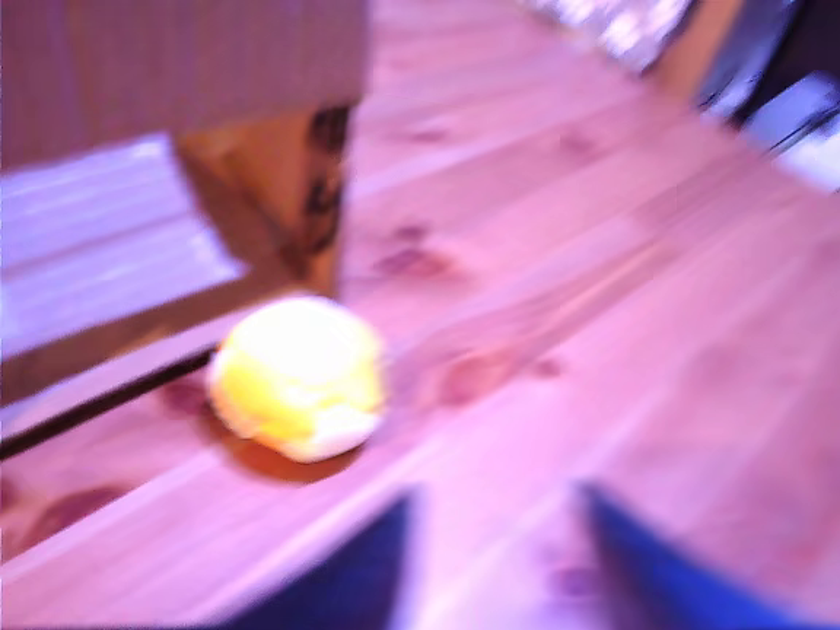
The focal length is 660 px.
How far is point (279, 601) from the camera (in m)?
0.084
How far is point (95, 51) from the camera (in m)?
0.162
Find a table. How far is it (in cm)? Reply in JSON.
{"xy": [658, 321], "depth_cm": 34.0}
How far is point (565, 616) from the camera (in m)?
0.219
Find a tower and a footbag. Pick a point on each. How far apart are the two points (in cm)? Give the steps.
Tower: pixel (174, 86), depth ≈ 18.1 cm
Footbag: pixel (299, 375), depth ≈ 21.2 cm
Offset in the image plane ≈ 8.4 cm
Depth offset = 21.2 − 18.1 = 3.1 cm
Total distance = √(offset in the image plane² + depth offset²) = √(8.4² + 3.1²) = 9.0 cm
